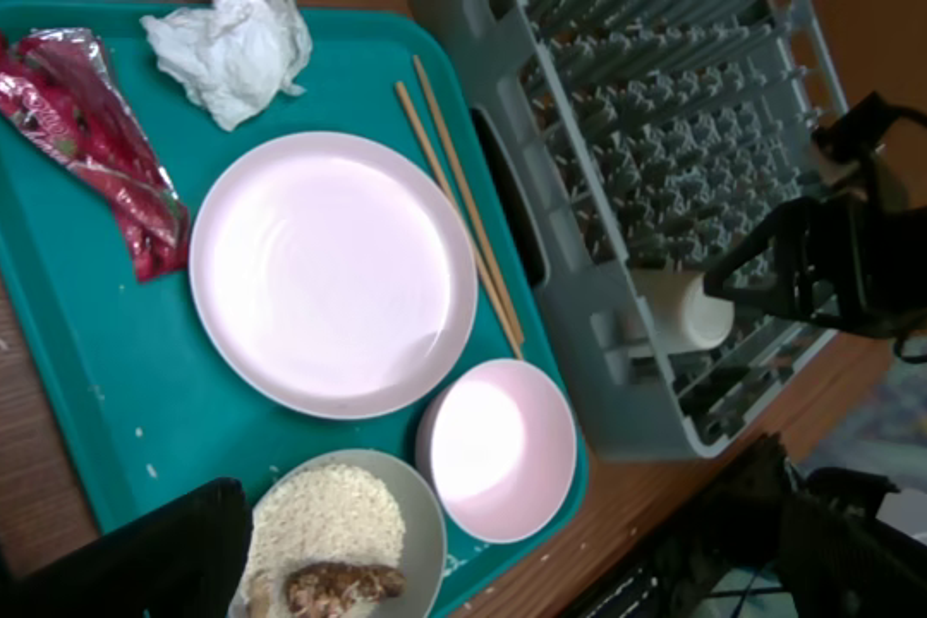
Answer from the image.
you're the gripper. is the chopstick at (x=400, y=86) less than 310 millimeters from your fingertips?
no
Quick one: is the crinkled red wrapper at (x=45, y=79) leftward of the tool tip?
yes
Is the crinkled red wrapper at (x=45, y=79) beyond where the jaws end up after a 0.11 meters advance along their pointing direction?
yes
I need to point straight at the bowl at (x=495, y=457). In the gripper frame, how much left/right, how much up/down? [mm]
left: 17 millimeters / down: 207 millimeters
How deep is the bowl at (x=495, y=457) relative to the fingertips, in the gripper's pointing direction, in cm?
25.2 centimeters
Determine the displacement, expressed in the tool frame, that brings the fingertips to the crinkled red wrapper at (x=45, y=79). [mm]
left: 239 millimeters / up: 54 millimeters / forward: 231 millimeters
